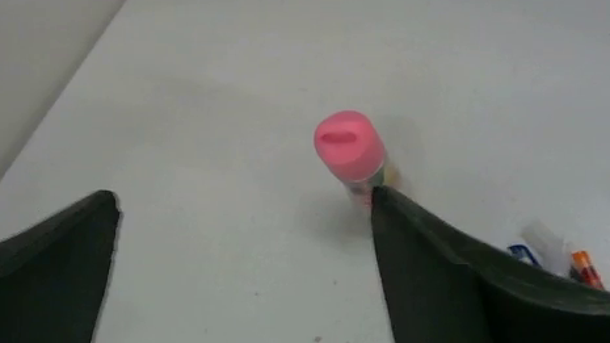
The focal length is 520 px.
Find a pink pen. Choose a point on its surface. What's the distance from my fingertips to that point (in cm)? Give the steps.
Where the fingertips would meet: pixel (244, 198), depth ≈ 14.9 cm
Pink pen: pixel (348, 143), depth ≈ 33.9 cm
Forward = object depth − fingertip depth = 33.9 − 14.9 = 19.0 cm
Right of the fingertips ≈ 6.1 cm
Down from the fingertips ≈ -1.1 cm
Total distance = √(forward² + right² + down²) = √(19.0² + 6.1² + (-1.1)²) = 20.0 cm
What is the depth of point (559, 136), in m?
0.403
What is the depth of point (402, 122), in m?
0.476
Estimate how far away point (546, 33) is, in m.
0.455
